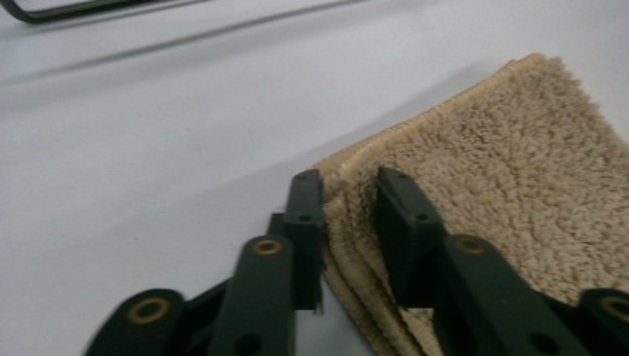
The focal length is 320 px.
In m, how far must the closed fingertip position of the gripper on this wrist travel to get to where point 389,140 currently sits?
0.027

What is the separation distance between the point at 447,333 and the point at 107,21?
0.160m

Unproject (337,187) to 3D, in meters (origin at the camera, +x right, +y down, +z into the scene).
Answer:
(0.006, 0.003, 0.092)

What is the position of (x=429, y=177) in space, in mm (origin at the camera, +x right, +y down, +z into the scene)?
(35, 0, 100)

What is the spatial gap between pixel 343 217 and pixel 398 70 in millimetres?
92

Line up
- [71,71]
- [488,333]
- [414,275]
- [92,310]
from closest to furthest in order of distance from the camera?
[488,333]
[414,275]
[92,310]
[71,71]

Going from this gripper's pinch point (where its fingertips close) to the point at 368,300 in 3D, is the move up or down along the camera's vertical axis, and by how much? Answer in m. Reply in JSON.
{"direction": "down", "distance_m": 0.025}

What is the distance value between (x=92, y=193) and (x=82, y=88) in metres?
0.042

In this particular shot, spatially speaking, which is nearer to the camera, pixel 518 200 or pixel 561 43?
pixel 518 200

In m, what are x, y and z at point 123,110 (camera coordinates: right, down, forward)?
(-0.070, -0.025, 0.116)

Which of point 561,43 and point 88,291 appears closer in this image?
point 88,291

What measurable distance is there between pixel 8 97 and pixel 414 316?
14.9 centimetres

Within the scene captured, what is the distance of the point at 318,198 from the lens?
8.0cm

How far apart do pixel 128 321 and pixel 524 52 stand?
0.210 m

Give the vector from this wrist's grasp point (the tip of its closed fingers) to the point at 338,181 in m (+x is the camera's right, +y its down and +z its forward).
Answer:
(-0.003, -0.006, -0.021)

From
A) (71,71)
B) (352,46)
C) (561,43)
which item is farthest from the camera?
(561,43)

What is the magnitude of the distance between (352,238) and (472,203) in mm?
40

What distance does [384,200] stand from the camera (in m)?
0.084

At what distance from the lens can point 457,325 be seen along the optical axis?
6.0cm

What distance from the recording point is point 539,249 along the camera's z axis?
97mm

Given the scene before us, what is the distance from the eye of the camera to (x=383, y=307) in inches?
3.32

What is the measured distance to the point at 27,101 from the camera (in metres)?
0.111

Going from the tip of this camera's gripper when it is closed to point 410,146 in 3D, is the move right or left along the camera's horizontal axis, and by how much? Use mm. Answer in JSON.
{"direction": "right", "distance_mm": 21}

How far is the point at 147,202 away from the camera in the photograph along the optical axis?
0.106m

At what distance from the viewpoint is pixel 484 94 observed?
118mm

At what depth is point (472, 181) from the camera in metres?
0.101

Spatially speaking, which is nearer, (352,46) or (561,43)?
(352,46)
